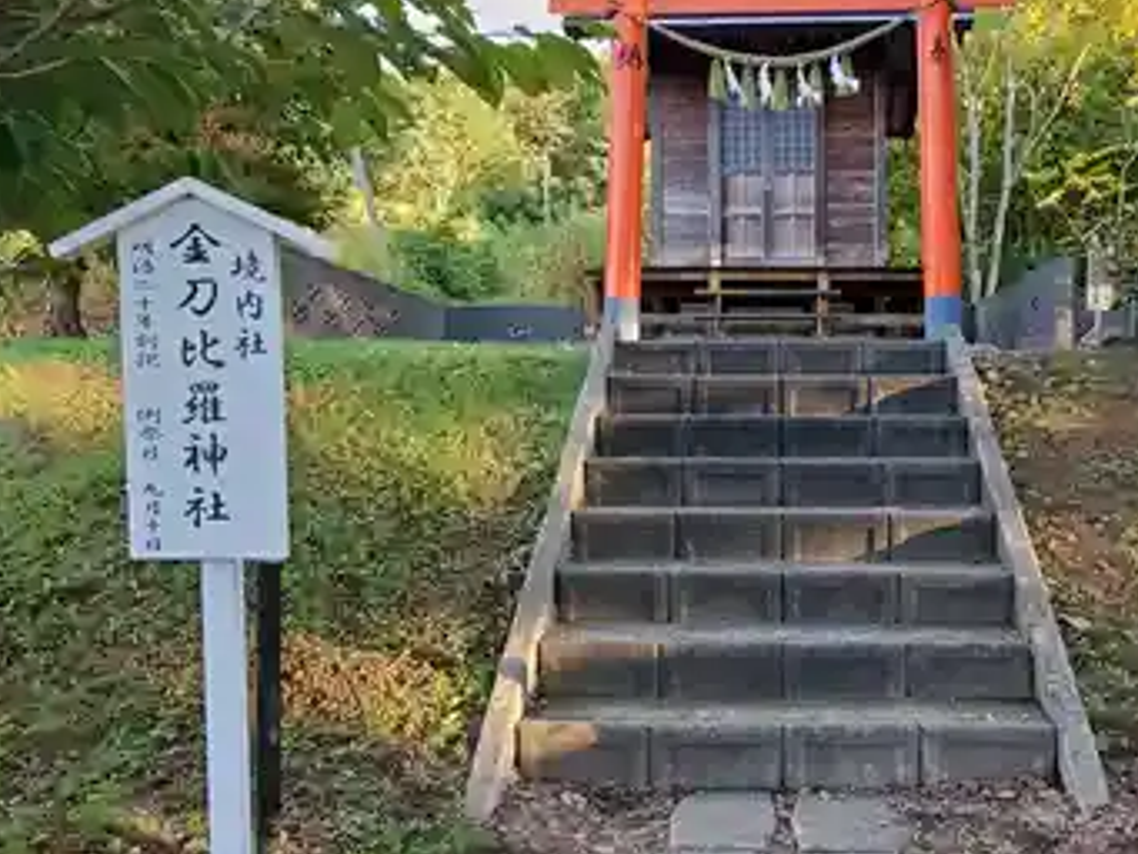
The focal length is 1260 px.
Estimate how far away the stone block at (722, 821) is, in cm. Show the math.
Endpoints: (670, 821), (776, 821)
True size ≈ 32.5 cm
Apparent size = 776 − 670 = 106 px
Distance = focal length × true size ÷ apparent size = 1260 × 32.5 ÷ 106 = 386.3 cm
